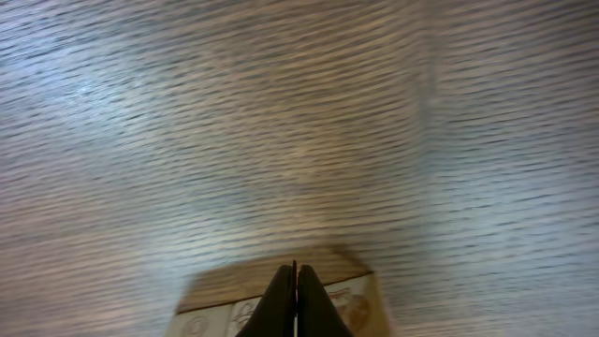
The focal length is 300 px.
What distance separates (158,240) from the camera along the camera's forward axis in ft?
0.383

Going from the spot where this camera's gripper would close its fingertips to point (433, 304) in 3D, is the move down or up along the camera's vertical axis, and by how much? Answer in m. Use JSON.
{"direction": "down", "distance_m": 0.022}

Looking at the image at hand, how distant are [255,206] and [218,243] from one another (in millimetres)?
23

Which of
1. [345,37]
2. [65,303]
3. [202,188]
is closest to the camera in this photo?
[345,37]

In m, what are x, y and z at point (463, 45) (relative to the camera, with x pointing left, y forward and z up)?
(-0.048, 0.086, 0.035)

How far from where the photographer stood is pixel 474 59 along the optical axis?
3.43 inches

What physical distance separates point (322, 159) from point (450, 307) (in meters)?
0.087

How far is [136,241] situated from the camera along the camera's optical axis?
11.7 centimetres

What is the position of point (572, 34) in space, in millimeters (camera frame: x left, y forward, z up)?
(-77, 84, 37)

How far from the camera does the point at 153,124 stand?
9.8 centimetres

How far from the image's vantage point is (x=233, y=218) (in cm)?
11.1

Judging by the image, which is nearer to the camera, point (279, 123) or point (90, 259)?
point (279, 123)

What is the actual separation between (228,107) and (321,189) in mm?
41

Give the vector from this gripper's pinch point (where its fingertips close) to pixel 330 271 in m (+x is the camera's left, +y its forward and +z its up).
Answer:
(-0.014, 0.025, -0.006)

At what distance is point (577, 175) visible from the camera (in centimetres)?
10.0

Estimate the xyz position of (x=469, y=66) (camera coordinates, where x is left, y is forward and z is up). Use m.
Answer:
(-0.050, 0.088, 0.029)

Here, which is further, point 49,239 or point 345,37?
point 49,239

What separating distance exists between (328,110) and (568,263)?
0.363 ft

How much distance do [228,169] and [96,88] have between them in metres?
0.048

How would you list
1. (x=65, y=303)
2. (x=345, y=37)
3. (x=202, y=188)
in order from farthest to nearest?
1. (x=65, y=303)
2. (x=202, y=188)
3. (x=345, y=37)

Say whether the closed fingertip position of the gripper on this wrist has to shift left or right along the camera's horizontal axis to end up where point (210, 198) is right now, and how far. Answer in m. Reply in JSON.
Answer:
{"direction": "left", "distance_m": 0.031}

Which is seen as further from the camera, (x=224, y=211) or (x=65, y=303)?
(x=65, y=303)

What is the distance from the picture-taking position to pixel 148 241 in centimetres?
11.7

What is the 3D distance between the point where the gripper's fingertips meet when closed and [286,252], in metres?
0.022

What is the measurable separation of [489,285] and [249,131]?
113 mm

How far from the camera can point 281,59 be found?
0.292ft

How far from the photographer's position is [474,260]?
0.380 feet
